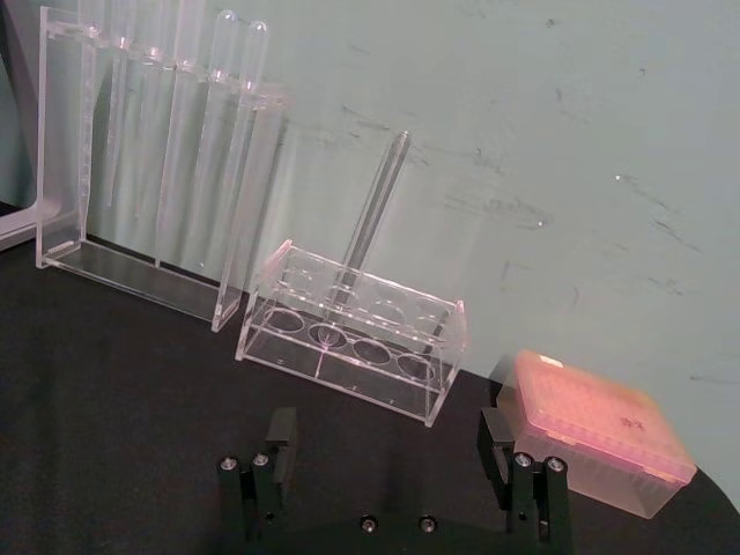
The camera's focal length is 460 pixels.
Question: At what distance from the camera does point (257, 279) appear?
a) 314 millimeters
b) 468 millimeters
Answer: a)

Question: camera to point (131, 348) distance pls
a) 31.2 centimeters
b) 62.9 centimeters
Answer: a)

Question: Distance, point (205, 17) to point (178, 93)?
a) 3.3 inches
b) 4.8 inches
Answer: a)

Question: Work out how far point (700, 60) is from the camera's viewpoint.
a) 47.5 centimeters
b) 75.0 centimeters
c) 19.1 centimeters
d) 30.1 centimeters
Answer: d)

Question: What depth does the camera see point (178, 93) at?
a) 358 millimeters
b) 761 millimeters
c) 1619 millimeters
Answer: a)

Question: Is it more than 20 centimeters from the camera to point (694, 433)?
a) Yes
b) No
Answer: a)

